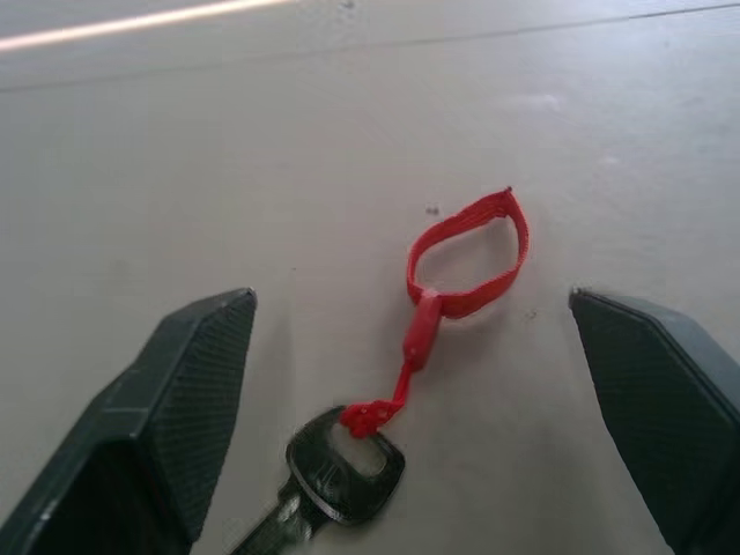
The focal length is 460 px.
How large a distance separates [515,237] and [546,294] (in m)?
0.021

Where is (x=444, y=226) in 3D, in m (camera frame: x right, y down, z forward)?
(0.021, -0.015, 0.130)

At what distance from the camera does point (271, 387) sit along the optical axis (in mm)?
111

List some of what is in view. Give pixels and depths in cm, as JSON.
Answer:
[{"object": "red keychain", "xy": [463, 260], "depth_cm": 12.9}, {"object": "dark key", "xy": [337, 468], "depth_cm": 9.7}]

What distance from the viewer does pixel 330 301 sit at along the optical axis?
4.97 inches

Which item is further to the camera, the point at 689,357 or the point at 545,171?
the point at 545,171

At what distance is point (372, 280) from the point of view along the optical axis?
12.9 centimetres

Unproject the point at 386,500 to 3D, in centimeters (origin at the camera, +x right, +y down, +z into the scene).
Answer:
(0.3, 4.6, 9.4)

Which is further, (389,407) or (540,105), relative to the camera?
(540,105)

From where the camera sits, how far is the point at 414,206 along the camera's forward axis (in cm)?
14.6

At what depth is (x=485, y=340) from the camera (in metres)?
0.115

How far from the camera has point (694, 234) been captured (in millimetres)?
127

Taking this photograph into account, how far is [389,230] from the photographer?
140 millimetres

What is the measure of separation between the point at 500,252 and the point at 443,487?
0.066m

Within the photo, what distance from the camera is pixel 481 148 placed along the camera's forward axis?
16.2 centimetres

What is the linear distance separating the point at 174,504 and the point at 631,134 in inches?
6.91

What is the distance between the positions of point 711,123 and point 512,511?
156 millimetres

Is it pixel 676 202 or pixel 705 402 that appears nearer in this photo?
pixel 705 402
